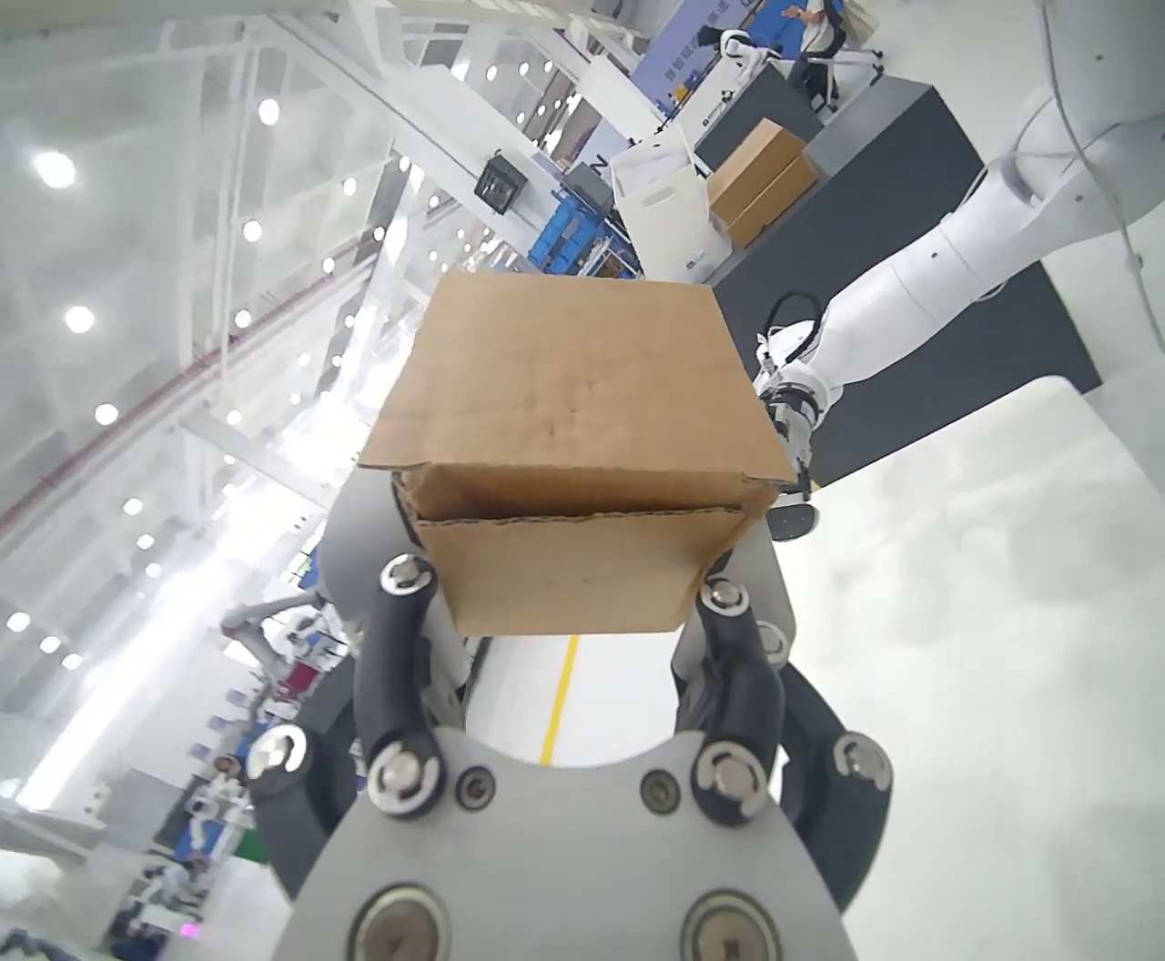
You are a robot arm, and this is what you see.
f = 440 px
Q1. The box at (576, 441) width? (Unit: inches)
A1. Width-wise, the box at (576, 441) comes in at 3.2 inches.

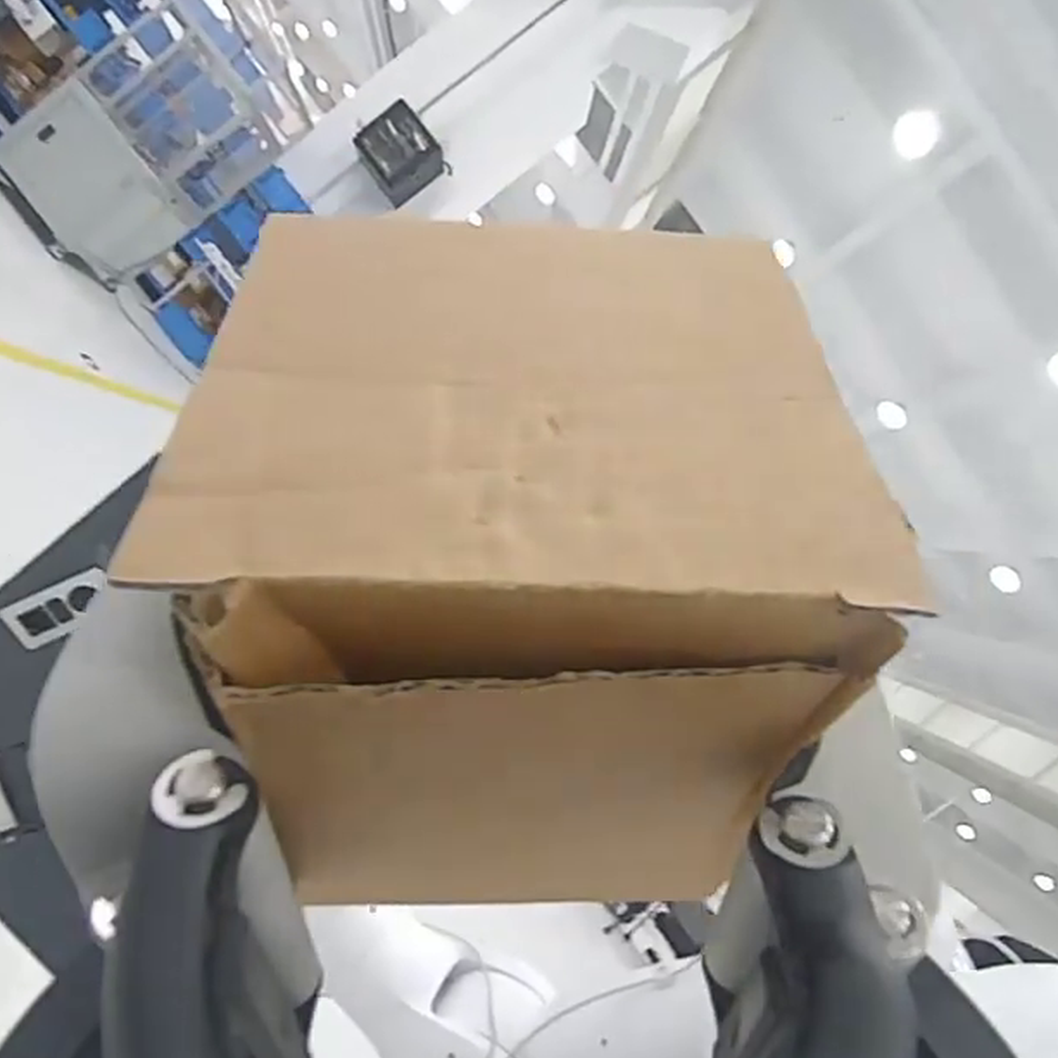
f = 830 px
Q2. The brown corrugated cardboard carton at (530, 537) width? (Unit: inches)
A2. Width-wise, the brown corrugated cardboard carton at (530, 537) comes in at 3.3 inches.

